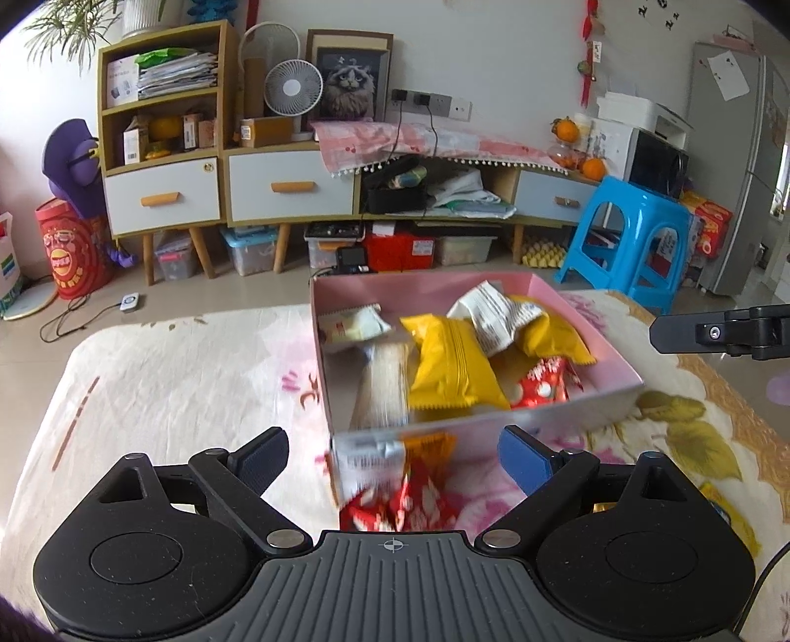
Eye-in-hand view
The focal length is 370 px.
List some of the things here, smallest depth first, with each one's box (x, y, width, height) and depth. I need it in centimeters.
1. red candy wrapper: [340, 459, 117, 73]; 18.6 cm
2. white snack packet: [331, 440, 75, 67]; 19.2 cm
3. yellow snack bag: [402, 432, 55, 56]; 20.4 cm
4. pink storage box: [311, 271, 333, 190]; 24.0 cm
5. yellow snack bag: [400, 315, 110, 95]; 25.2 cm
6. red candy wrapper: [512, 357, 71, 52]; 26.7 cm
7. yellow snack bag: [509, 295, 87, 70]; 30.0 cm
8. white snack packet: [317, 304, 75, 49]; 30.6 cm
9. white snack packet: [447, 281, 96, 76]; 31.4 cm
10. white electric fan: [238, 22, 62, 48]; 83.2 cm
11. white electric fan: [264, 59, 59, 58]; 86.7 cm
12. framed cat picture: [303, 30, 91, 99]; 96.7 cm
13. blue plastic stool: [555, 177, 136, 137]; 97.3 cm
14. black microwave oven: [624, 128, 65, 71]; 113.1 cm
15. red plastic box: [363, 231, 72, 42]; 116.5 cm

